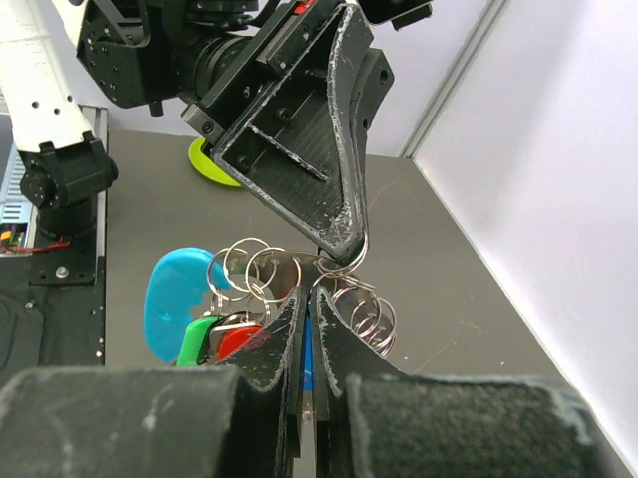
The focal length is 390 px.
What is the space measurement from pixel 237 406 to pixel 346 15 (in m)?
0.185

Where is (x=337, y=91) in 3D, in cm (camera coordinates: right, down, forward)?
(0.8, -6.7, 17.3)

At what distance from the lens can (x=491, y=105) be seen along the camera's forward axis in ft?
2.754

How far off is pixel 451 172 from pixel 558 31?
0.343 meters

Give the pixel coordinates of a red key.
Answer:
[239, 341]

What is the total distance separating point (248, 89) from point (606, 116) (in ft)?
2.295

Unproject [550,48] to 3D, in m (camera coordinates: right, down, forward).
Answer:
(0.435, -0.365, 0.725)

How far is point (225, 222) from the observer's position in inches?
25.51

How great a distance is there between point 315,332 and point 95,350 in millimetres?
438

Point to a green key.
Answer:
(199,339)

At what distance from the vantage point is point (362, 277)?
0.671 m

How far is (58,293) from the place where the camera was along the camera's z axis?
1.544 feet

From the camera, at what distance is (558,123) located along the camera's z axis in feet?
2.341

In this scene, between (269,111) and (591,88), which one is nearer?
(269,111)

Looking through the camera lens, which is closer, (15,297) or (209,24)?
(209,24)

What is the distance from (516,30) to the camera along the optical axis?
0.785 meters

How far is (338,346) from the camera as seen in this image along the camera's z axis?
0.294ft

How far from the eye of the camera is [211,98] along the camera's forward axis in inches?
7.19

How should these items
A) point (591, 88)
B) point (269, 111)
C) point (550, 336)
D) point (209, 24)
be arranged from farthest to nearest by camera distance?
point (550, 336), point (591, 88), point (209, 24), point (269, 111)

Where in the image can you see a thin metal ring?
(344, 262)
